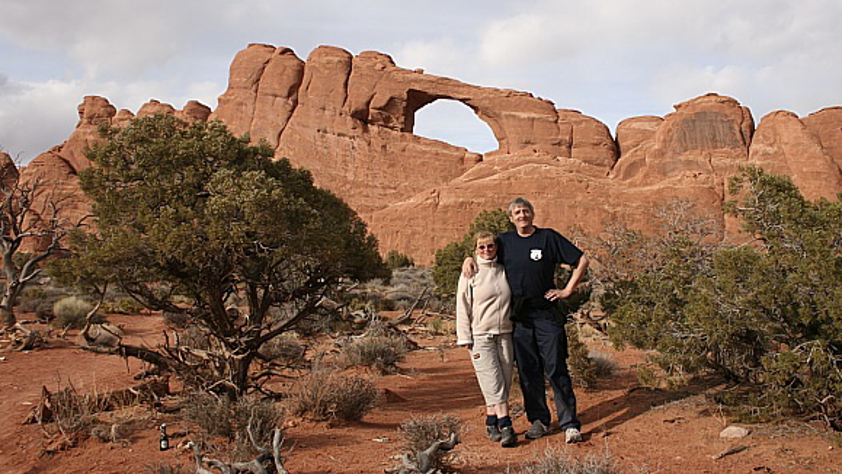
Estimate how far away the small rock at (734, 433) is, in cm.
510.2
